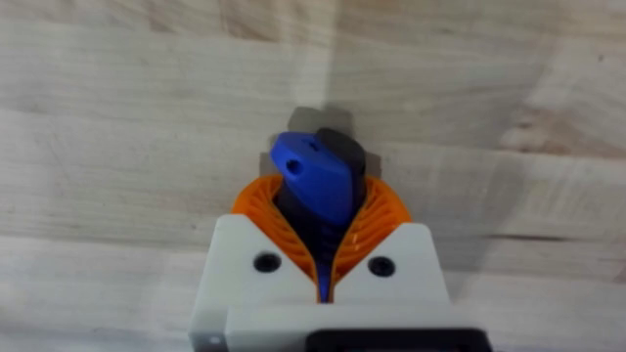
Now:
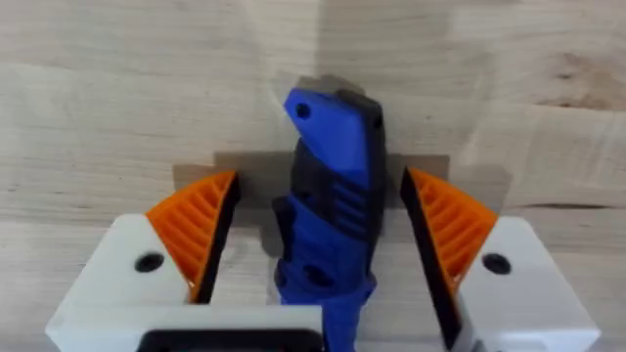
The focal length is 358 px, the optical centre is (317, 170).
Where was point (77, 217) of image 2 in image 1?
[70, 235]
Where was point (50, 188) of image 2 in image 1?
[43, 211]
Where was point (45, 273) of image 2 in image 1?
[48, 277]
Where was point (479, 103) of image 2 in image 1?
[438, 147]
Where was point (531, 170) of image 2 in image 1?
[491, 206]
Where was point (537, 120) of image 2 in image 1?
[496, 164]
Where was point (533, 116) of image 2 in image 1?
[492, 160]
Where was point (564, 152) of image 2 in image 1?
[524, 191]
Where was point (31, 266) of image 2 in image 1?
[35, 272]
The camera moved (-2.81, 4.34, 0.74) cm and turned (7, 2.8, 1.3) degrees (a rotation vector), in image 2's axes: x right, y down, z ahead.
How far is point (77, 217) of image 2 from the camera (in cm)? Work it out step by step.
Match in image 1: (70, 235)
Lens distortion: small
Corrected for the turn = (70, 235) rotated by (-7, -2.8, -1.3) degrees = (37, 291)
Shift in y = 291 - 217 = 74 px
Pixels from centre = 291 - 170 = 121 px
Depth = (focal length · move down - pixels from centre · move ahead) / shift = (358 · 4.34 - 121 · 0.74) / 74 = (1553.72 - 89.54) / 74 = 1464.18 / 74 = 19.8 cm
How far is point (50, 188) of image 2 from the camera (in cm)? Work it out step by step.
Match in image 1: (43, 211)
Lens distortion: small
Corrected for the turn = (43, 211) rotated by (-7, -2.8, -1.3) degrees = (9, 266)
Shift in y = 266 - 188 = 78 px
Pixels from centre = 266 - 170 = 96 px
Depth = (focal length · move down - pixels from centre · move ahead) / shift = (358 · 4.34 - 96 · 0.74) / 78 = (1553.72 - 71.04) / 78 = 1482.68 / 78 = 19.0 cm
